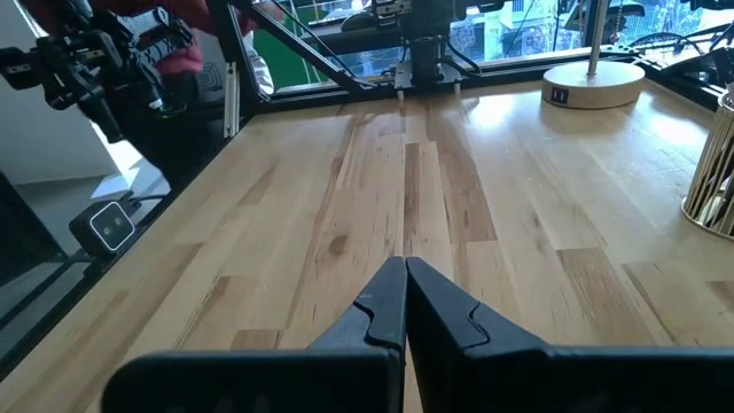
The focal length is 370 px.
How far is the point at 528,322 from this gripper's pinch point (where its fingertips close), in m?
0.19

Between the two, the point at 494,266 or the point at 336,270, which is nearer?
the point at 494,266

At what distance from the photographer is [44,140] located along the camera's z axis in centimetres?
250.1

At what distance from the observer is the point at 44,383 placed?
0.916 ft

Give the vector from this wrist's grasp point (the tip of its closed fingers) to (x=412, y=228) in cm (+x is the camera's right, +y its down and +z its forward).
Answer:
(2.9, 0.1, 26.4)

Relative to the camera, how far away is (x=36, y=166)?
102.03 inches

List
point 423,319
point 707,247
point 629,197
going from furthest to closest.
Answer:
point 629,197
point 707,247
point 423,319

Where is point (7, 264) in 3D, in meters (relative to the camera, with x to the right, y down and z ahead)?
(-1.756, 0.266, 1.779)

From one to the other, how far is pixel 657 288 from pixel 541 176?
0.573 ft

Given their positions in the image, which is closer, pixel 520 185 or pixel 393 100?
pixel 520 185

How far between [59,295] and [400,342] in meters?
0.44

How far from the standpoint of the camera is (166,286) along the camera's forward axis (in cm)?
35.5

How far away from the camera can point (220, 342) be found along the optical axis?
11.32 inches

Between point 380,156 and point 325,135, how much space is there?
5.42 inches

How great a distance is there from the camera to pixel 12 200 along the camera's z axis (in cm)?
181.3

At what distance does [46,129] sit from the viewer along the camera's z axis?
97.13 inches

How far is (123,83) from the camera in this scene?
68.1 centimetres

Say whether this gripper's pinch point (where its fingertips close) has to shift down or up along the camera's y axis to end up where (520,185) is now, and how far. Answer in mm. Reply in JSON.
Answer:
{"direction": "up", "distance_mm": 44}

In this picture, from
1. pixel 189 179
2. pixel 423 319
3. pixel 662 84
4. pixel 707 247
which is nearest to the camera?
pixel 423 319

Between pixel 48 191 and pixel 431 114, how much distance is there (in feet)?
10.14

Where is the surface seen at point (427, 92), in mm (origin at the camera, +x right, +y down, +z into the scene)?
(104, -221, 705)

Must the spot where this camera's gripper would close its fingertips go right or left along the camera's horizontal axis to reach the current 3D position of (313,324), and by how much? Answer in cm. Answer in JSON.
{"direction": "left", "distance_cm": 5.6}

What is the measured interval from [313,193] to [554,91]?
0.40 metres

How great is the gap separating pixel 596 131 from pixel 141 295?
1.843 feet

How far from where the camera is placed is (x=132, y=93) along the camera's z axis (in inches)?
28.27

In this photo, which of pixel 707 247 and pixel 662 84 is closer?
pixel 707 247

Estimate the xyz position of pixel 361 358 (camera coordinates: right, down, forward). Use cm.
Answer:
(-0.1, 1.4, 3.6)
